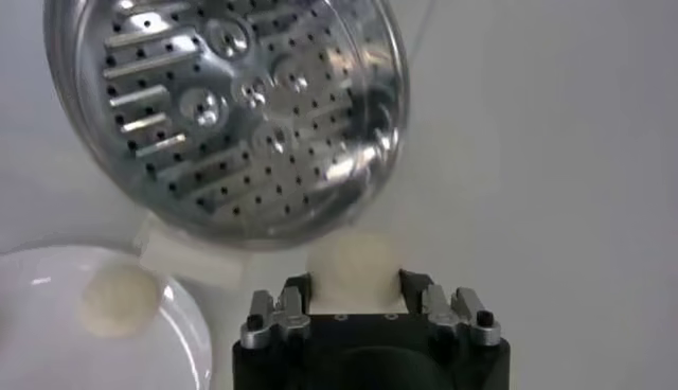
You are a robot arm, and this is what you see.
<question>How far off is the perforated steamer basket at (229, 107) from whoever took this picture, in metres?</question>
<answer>Roughly 0.339m.</answer>
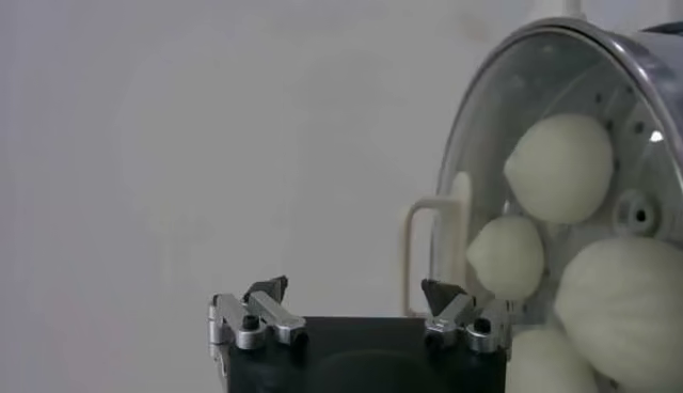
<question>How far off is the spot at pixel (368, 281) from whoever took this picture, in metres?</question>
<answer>Roughly 0.481m.</answer>
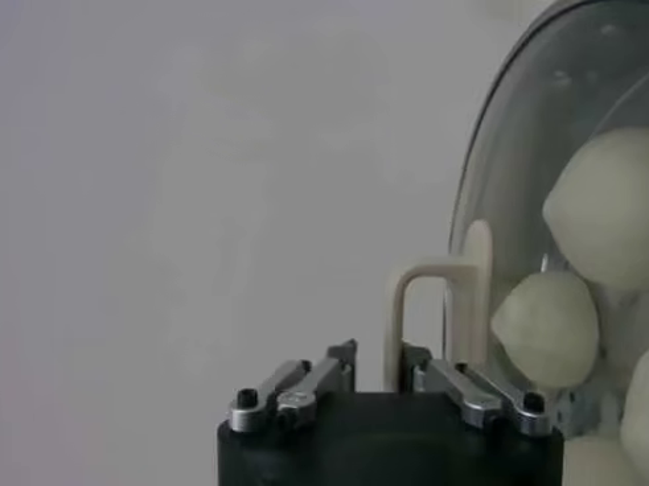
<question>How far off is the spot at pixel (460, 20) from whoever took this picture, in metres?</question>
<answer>Roughly 0.411m.</answer>
